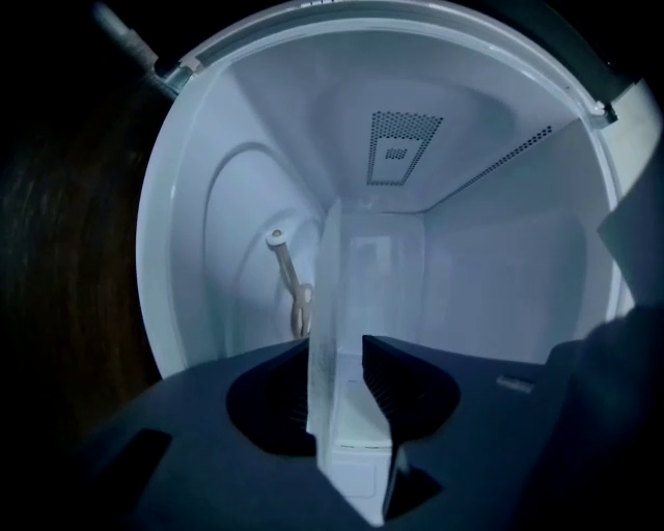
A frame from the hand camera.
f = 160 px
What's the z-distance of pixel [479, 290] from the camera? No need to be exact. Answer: 15 centimeters.
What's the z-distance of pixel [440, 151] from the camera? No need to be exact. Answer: 12 centimeters.
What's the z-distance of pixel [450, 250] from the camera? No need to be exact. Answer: 22 centimeters.
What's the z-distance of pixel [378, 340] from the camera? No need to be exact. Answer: 9 centimeters.
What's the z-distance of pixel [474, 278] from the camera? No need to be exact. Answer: 16 centimeters.
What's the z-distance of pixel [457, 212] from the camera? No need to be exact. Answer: 20 centimeters.
